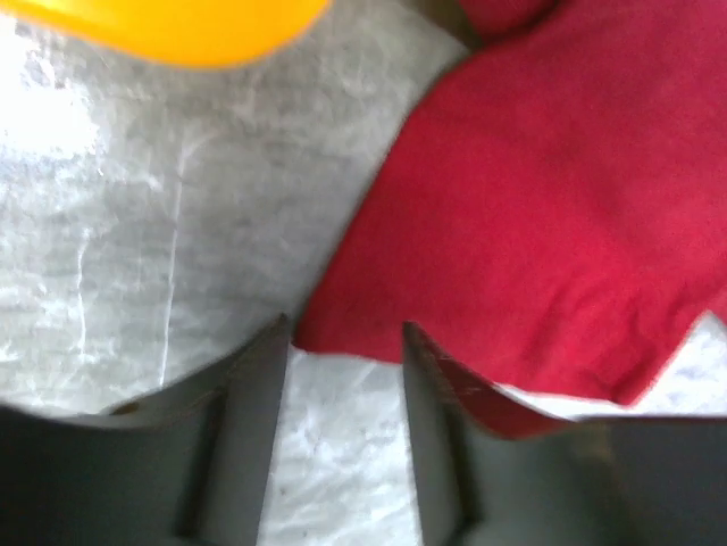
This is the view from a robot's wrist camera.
Query: Where along the depth axis is the spot at pixel (525, 220), counting from the camera (inches)?
Result: 6.2 inches
Query: What distance separates the spot at pixel (168, 125) from the camera (inches)?
Result: 4.2 inches
Query: the spot at pixel (284, 61) or the spot at pixel (695, 254) nearer to camera
Result: the spot at pixel (284, 61)
Query: Could you estimate how far the spot at pixel (265, 61) is from the camera (inches)?
Result: 4.2 inches
Query: Can you tell how far the spot at pixel (376, 184) is from the camera (inches)?
Result: 5.3 inches
Query: Tell me the distance from the viewpoint to the spot at pixel (287, 167). (in inches)
Result: 4.8 inches
Query: If you stretched a string from the spot at pixel (287, 167) straight to the spot at pixel (284, 61), how long would it be (inches)?
Result: 1.1 inches
Query: Roughly how far is the spot at pixel (265, 61) from the spot at pixel (376, 184) in the actual scene (inches)?
Result: 1.8 inches
